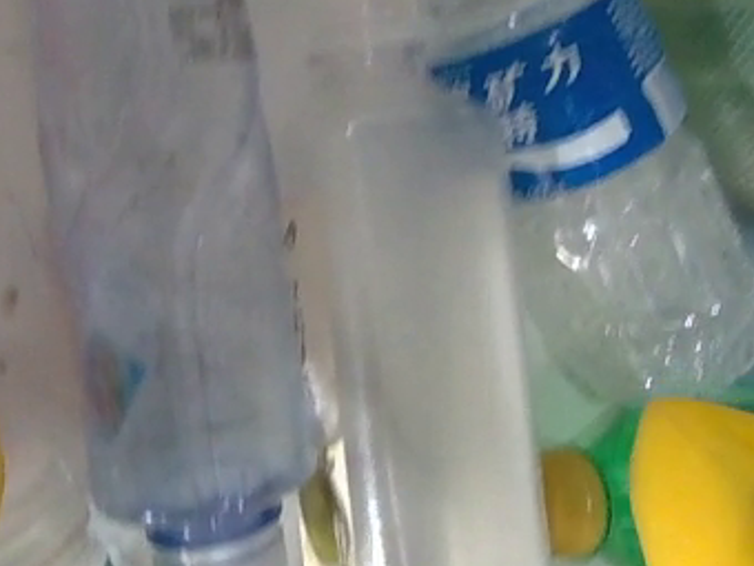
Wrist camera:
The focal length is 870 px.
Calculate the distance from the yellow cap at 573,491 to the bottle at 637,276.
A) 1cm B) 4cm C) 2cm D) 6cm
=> D
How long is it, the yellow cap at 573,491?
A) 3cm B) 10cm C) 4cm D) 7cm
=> A
